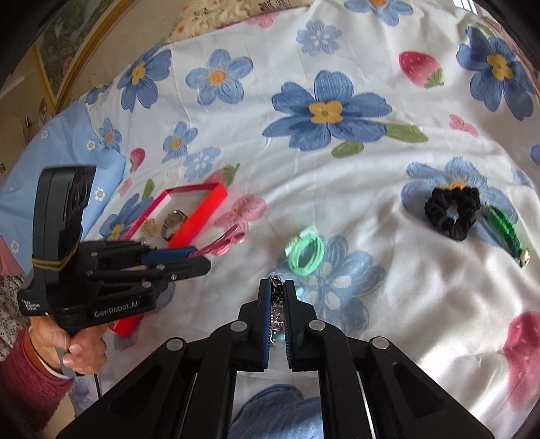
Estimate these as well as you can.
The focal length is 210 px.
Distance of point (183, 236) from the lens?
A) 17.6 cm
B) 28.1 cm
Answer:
B) 28.1 cm
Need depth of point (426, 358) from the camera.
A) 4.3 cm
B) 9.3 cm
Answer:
B) 9.3 cm
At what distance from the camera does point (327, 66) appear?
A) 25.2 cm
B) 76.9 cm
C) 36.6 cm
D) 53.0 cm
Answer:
C) 36.6 cm
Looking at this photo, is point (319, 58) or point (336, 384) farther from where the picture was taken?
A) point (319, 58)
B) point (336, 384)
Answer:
A) point (319, 58)
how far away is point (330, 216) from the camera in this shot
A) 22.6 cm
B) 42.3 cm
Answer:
A) 22.6 cm
